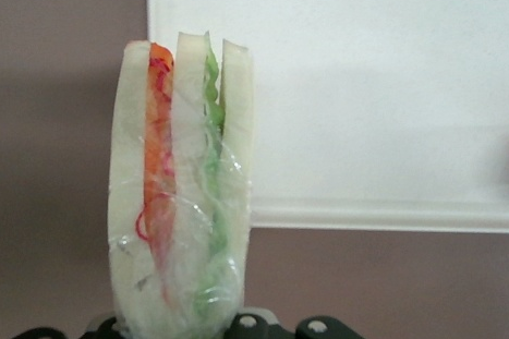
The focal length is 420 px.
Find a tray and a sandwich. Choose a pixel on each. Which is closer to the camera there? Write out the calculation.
Tray: pixel (385, 43), depth ~ 28.8 cm
Sandwich: pixel (180, 195), depth ~ 12.1 cm
Compare the depths: 12.1 < 28.8
Closer to the camera: sandwich
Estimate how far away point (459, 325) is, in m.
0.350
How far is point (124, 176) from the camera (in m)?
0.125
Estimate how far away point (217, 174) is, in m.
0.128
